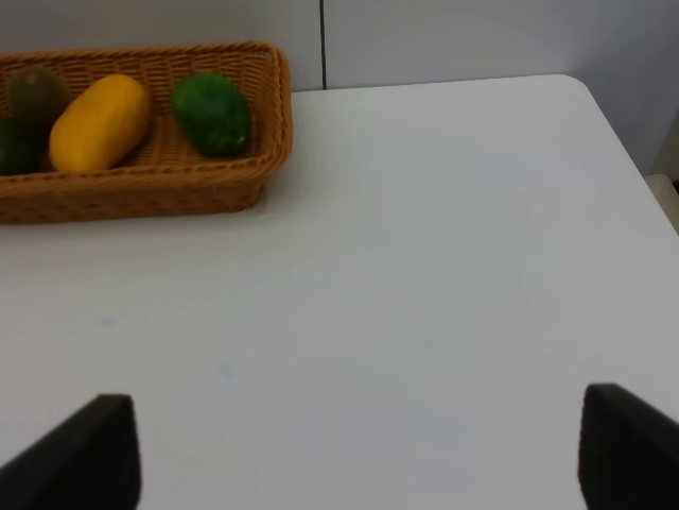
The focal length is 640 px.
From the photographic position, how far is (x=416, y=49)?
0.661 meters

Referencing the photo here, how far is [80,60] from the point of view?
0.605 m

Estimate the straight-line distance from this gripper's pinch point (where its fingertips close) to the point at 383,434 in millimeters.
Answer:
293

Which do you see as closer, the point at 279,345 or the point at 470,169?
the point at 279,345

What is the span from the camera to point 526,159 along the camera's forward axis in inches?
23.33

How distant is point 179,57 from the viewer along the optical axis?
626 mm

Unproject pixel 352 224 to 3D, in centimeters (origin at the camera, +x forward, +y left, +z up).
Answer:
(53.7, -1.2, 3.0)

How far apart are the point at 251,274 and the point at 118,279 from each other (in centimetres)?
10.3

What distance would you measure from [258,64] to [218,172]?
7.47 inches

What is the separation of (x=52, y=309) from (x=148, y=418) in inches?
5.07

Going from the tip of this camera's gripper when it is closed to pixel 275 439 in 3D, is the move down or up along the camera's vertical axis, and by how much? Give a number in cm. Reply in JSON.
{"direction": "down", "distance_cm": 8.1}

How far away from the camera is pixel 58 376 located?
0.436 meters

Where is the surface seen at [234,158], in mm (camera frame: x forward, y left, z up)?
(596, 96, 94)

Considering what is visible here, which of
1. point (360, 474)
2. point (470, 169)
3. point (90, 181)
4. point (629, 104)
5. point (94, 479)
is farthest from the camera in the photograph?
point (629, 104)

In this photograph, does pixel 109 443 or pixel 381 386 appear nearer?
pixel 109 443

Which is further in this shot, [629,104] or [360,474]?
[629,104]

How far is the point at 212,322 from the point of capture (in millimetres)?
466

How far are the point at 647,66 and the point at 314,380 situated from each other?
0.527 meters

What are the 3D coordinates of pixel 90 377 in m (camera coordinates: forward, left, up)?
(0.435, 0.167, -0.079)

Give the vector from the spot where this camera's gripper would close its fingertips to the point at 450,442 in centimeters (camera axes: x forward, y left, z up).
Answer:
(27.7, -6.5, -8.2)

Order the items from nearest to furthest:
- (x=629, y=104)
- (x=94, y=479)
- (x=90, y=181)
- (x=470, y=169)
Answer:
(x=94, y=479)
(x=90, y=181)
(x=470, y=169)
(x=629, y=104)

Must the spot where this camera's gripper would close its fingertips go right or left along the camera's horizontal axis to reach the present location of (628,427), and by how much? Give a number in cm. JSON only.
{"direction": "right", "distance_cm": 4.4}

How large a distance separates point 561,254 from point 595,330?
7.6 centimetres

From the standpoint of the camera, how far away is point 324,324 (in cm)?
46.3

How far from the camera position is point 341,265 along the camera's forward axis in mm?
504

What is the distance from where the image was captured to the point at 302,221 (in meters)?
0.540

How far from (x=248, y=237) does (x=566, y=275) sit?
25.2 cm
